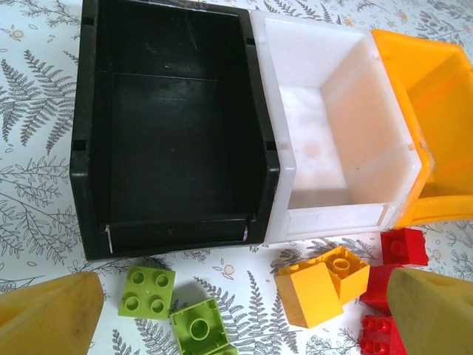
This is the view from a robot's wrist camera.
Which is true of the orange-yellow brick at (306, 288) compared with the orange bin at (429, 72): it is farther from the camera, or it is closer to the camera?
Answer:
closer
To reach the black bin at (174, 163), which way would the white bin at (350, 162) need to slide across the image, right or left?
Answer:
left
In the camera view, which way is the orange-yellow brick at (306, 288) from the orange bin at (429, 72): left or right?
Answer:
left
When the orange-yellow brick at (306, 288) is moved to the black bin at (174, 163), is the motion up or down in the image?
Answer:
up
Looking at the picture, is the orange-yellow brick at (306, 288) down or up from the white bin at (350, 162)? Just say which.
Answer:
down
